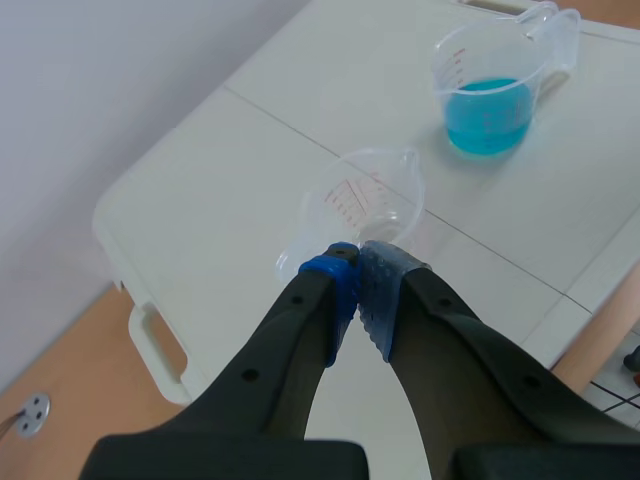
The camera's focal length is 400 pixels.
(1) Given 200 mm, is the point at [171, 393] nearer the camera than that? Answer yes or no.
Solution: No
(2) How far back from the lens is the point at [8, 269]?
Solution: Close to 640 mm.
(3) Please report how much more distance separates the camera from the point at [121, 152] than from the point at [508, 454].
Solution: 635 mm, approximately.
(4) what is distance of the point at [65, 343] to the camera
Solution: It's 740 mm away.
(5) Tell me by how much the point at [157, 85] is farther from the camera than the point at [593, 48].
Solution: That's about 277 mm.
